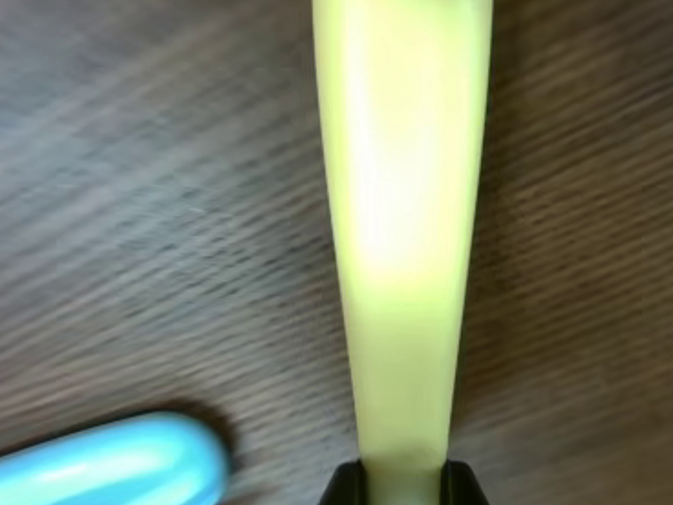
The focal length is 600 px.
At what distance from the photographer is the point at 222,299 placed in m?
0.104

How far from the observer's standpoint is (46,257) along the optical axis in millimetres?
106

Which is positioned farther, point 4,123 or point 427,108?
point 4,123

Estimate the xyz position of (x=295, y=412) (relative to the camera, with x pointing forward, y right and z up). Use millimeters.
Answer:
(108, -7, -29)

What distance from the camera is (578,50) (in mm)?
87

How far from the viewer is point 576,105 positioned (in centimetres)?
8.9

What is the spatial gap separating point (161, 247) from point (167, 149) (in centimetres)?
1.6

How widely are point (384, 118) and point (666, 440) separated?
0.081 m

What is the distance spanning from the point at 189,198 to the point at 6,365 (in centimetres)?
4.7

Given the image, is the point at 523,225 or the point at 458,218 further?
the point at 523,225

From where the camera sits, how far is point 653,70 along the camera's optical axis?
87 mm

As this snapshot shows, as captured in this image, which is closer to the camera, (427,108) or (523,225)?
(427,108)

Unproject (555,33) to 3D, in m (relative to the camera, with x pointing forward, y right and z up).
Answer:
(0.087, 0.033, 0.033)

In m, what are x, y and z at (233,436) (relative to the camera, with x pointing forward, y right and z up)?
(0.111, -0.019, -0.034)

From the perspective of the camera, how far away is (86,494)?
10.7 centimetres

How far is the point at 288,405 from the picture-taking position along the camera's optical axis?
108mm

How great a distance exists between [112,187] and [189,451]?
4.6 cm

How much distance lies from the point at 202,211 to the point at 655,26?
7.6cm

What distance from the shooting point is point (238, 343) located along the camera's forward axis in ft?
0.347

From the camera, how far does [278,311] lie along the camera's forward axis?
103 mm
